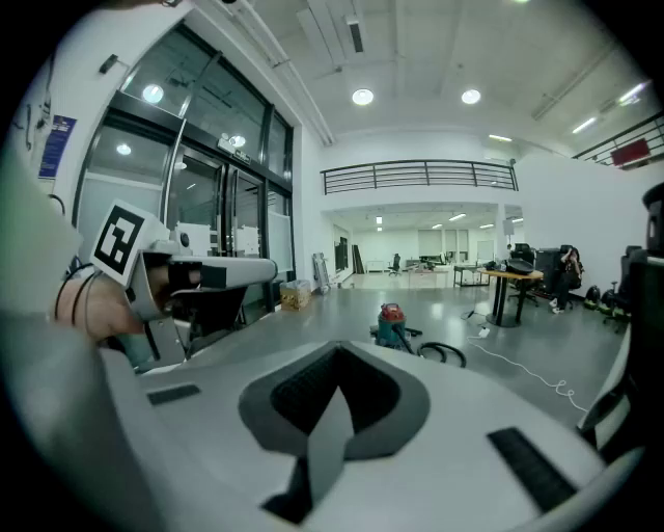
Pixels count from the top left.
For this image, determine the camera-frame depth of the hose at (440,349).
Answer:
~1.36 m
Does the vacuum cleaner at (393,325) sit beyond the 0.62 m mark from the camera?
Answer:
yes
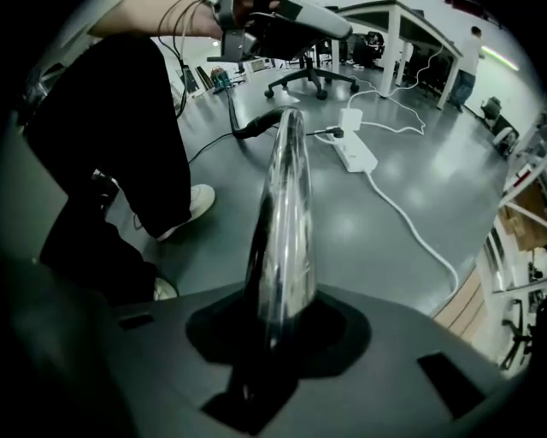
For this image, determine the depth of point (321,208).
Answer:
~0.30 m
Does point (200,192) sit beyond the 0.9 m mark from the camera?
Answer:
no
